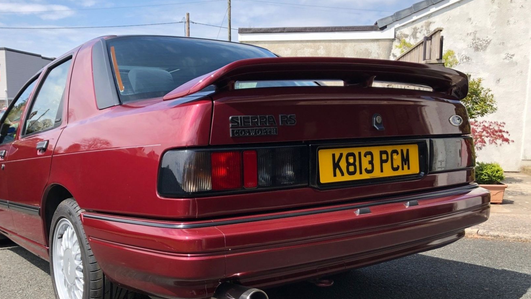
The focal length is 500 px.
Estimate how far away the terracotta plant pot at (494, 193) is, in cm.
640.2
